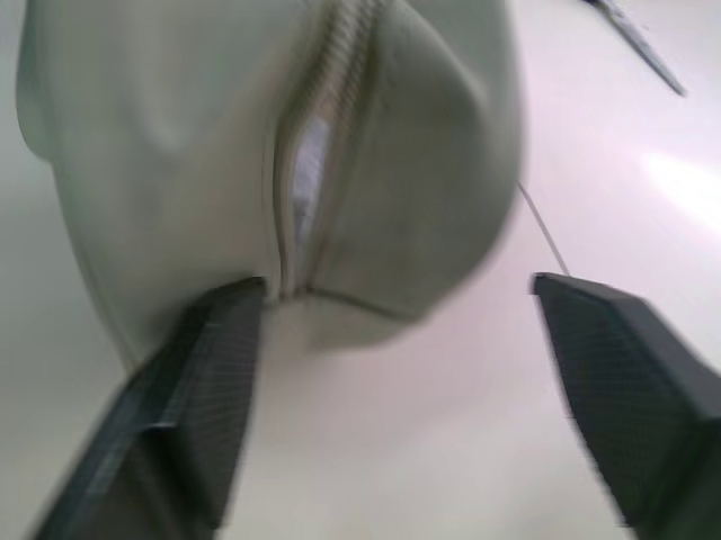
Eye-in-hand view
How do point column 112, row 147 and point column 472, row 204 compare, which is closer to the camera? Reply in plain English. Out of point column 112, row 147 and point column 472, row 204, closest to the camera is point column 112, row 147.
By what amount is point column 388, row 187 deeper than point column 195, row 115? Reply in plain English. From the camera, point column 388, row 187 is more distant than point column 195, row 115 by 26 mm.
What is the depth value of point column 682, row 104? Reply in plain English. Point column 682, row 104 sits 413 mm from the camera.
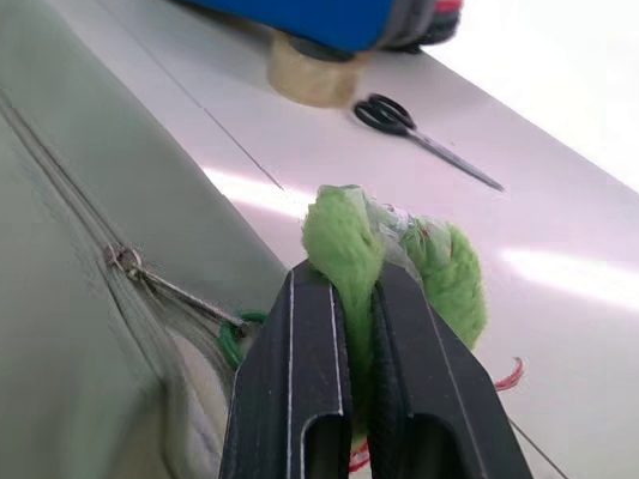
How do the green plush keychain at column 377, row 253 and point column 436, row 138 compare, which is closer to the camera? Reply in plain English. Out of the green plush keychain at column 377, row 253 and point column 436, row 138, closest to the camera is the green plush keychain at column 377, row 253.
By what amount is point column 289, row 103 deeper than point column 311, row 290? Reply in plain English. From the camera, point column 289, row 103 is more distant than point column 311, row 290 by 415 mm.
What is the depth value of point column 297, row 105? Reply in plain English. Point column 297, row 105 sits 494 mm from the camera.
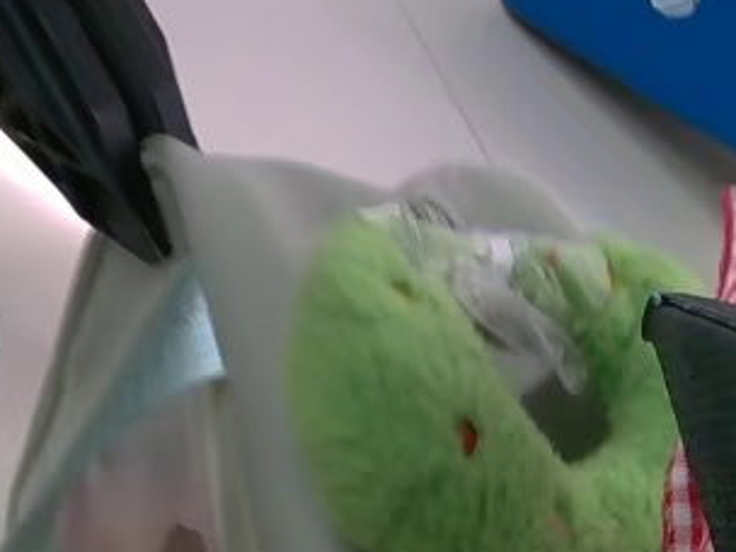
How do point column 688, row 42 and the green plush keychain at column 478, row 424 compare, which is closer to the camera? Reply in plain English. Out of point column 688, row 42 and the green plush keychain at column 478, row 424, closest to the camera is the green plush keychain at column 478, row 424.
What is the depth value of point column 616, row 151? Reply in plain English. Point column 616, row 151 sits 590 mm from the camera.
